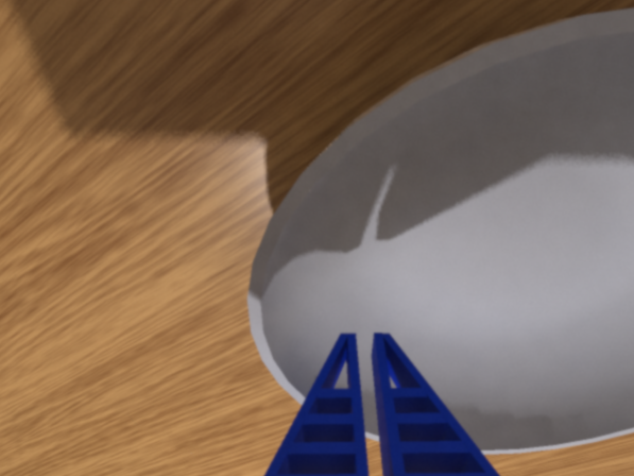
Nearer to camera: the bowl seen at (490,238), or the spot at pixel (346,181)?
The spot at pixel (346,181).

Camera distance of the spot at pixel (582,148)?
About 10.1 cm.

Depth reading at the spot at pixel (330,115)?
About 10.2 cm.

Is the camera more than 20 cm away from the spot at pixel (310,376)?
No.

